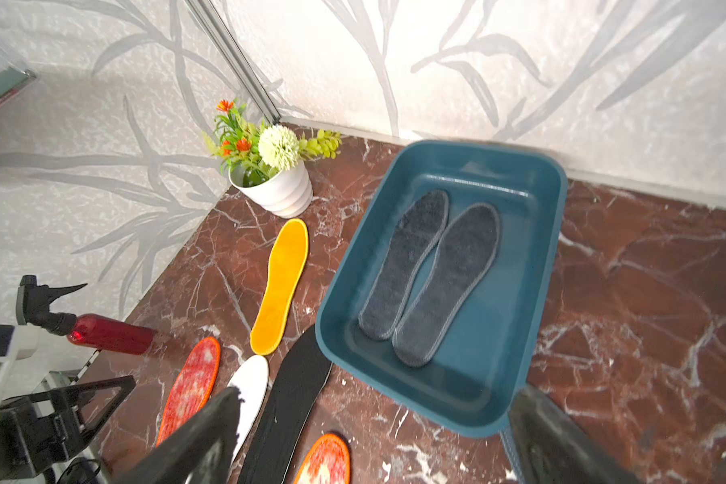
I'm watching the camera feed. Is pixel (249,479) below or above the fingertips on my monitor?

Pixel (249,479) appears below the fingertips in the picture.

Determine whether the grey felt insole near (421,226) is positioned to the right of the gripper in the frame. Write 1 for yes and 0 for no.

1

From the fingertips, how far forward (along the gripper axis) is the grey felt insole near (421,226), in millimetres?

Roughly 350 mm ahead of the tips.

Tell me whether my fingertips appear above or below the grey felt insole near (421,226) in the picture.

In the picture, the fingertips are below the grey felt insole near (421,226).

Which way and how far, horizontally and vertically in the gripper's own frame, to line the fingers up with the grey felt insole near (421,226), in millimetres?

You'd move 75 mm to the right and 87 mm down.

